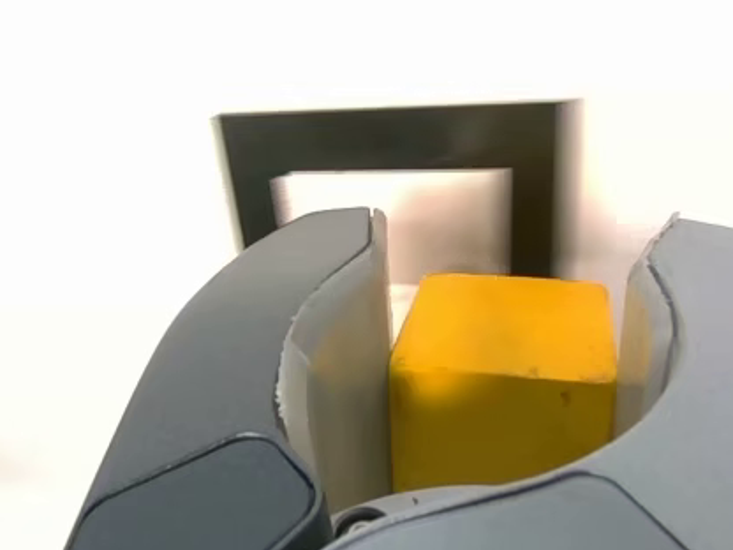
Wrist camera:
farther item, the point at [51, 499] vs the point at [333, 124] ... The point at [51, 499]
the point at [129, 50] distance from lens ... 18.8 cm
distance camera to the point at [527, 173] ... 18.4 cm
